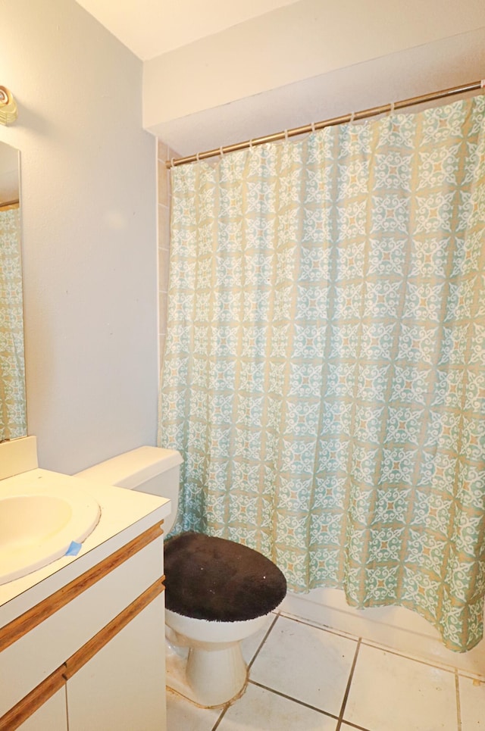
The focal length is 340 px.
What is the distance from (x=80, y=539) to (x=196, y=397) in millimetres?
940

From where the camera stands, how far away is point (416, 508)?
4.17ft

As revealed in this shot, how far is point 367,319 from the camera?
1232 mm

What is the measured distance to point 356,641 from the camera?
1432 mm

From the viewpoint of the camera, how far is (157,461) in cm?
132

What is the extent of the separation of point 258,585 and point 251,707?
44cm

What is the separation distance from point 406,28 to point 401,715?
2.16 m

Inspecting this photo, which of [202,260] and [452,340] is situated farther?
[202,260]

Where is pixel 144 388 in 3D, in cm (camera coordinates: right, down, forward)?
(-43, 10, 152)

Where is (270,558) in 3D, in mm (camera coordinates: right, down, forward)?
(118, 824, 1467)

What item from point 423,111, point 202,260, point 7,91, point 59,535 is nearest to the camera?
point 59,535

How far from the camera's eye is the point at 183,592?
1.10 meters

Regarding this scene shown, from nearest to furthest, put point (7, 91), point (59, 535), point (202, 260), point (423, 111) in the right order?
point (59, 535)
point (7, 91)
point (423, 111)
point (202, 260)

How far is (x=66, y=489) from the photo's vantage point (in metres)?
0.91

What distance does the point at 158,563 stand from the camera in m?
0.87

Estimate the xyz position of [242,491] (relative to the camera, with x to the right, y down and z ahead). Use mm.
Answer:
(2, 557, 1522)

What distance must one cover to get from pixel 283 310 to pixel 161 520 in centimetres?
87

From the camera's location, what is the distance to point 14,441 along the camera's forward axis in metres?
1.01

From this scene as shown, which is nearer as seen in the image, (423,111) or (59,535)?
(59,535)

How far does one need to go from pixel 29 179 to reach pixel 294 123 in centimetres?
100

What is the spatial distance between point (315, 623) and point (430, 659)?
445mm

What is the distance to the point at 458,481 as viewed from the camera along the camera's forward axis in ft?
3.82
